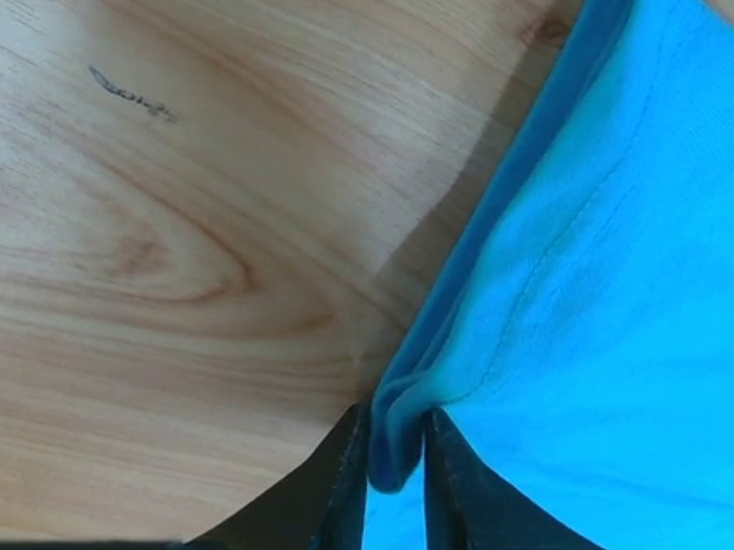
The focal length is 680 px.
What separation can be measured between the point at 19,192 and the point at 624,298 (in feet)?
0.39

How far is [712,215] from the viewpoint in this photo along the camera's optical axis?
14.0cm

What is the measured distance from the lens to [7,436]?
0.427 ft

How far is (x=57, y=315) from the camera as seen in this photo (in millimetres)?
120

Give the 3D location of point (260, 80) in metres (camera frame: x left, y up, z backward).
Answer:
(0.016, 0.030, -0.109)

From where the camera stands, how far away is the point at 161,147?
0.362 feet

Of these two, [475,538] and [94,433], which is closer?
[475,538]

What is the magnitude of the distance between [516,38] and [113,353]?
3.58 inches

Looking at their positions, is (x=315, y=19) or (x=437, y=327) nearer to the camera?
(x=315, y=19)

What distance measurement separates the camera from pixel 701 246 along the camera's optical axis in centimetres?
14.4

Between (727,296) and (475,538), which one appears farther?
(727,296)

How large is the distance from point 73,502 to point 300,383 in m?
0.06

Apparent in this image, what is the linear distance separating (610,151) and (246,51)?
0.215ft

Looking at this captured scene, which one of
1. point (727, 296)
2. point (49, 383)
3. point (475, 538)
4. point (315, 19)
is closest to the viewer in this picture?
point (475, 538)

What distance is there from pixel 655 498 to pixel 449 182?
0.12 m

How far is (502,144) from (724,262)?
0.208 ft

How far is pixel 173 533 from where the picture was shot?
154 millimetres

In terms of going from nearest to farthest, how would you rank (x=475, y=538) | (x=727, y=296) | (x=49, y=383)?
(x=475, y=538) → (x=49, y=383) → (x=727, y=296)

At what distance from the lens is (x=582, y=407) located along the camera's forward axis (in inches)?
6.24

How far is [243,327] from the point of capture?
0.429ft

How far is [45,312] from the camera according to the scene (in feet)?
0.39

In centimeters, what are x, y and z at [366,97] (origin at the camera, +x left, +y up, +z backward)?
(0.0, 2.9, -11.4)

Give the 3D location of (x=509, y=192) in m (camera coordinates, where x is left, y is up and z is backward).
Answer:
(-0.027, 0.015, -0.126)
